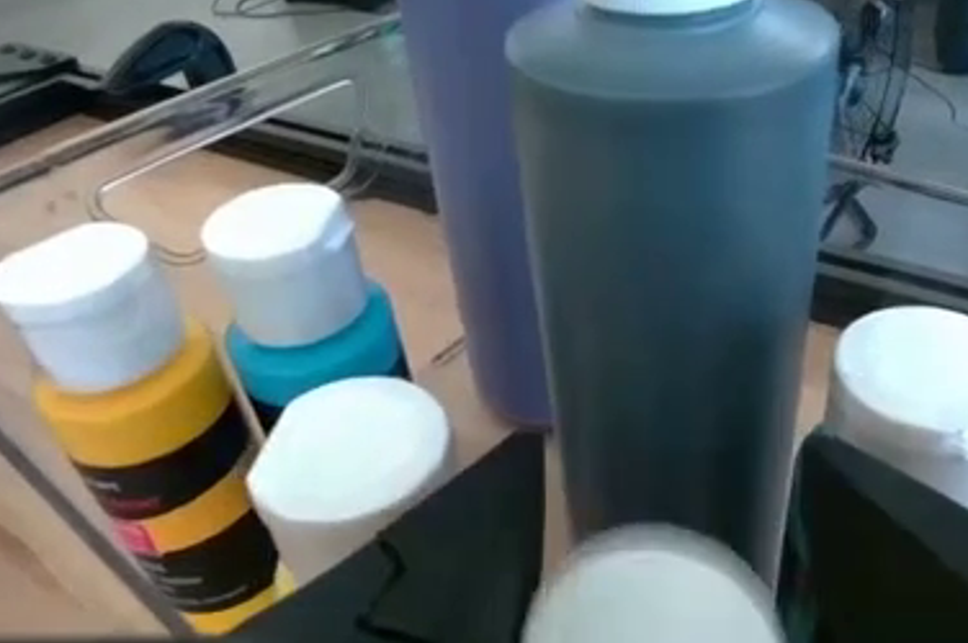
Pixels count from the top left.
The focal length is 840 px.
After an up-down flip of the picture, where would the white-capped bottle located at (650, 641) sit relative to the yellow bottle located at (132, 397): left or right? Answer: right
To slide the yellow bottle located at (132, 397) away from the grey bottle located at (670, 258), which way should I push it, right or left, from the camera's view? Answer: left
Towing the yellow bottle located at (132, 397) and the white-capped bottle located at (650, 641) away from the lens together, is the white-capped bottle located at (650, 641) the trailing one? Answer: yes
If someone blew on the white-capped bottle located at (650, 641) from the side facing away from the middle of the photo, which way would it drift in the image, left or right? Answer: left
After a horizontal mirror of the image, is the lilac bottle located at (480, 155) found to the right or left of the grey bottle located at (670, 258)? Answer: right
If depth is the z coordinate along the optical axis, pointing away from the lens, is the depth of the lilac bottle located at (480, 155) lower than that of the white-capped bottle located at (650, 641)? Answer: no
